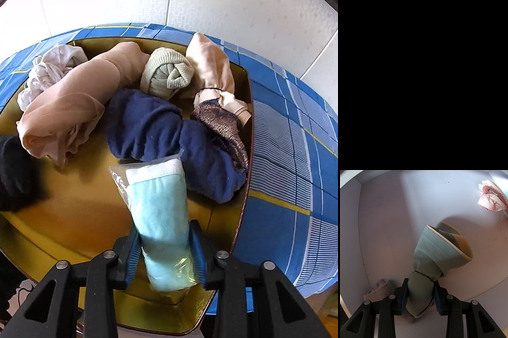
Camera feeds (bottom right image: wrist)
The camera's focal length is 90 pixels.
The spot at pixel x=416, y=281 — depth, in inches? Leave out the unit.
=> 3.7
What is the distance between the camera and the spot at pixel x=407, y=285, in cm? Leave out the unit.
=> 9.7
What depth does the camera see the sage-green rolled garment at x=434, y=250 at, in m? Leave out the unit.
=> 0.083
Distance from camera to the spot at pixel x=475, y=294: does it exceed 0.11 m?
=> Yes.
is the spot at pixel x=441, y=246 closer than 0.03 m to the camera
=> No.
